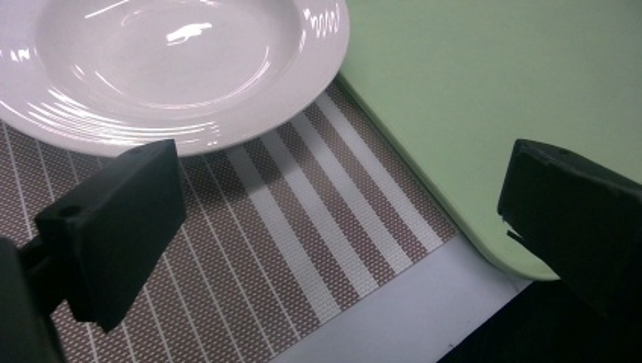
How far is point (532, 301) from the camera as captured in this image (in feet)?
0.58

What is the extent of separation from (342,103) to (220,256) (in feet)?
0.41

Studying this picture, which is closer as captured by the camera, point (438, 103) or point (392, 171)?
point (392, 171)

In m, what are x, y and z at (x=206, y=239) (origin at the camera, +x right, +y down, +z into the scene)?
(-0.058, 0.030, 0.167)

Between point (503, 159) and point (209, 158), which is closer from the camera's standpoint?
point (209, 158)

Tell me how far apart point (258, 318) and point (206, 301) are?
0.084 feet

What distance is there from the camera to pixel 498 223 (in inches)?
7.51

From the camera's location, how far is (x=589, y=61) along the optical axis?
0.887 feet

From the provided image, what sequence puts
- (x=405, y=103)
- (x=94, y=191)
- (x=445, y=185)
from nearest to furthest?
(x=94, y=191) < (x=445, y=185) < (x=405, y=103)

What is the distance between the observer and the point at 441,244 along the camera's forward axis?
0.595 feet

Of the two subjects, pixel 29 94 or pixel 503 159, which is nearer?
pixel 29 94

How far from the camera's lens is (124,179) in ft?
0.22

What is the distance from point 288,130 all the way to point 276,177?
0.04 meters

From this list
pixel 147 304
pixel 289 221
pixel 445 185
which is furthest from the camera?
pixel 445 185

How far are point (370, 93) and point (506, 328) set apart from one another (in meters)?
0.16

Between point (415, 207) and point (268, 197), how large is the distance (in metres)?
0.09

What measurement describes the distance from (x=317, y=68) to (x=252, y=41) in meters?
0.07

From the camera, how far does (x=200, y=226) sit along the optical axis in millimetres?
171

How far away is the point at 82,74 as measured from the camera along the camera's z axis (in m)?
0.20

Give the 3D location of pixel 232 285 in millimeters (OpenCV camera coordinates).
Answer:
(-42, 51, 158)

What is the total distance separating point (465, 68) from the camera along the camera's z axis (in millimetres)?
250

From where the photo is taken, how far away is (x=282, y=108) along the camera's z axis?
17.2 cm

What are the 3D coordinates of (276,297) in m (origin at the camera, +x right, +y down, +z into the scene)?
(-0.021, 0.056, 0.158)
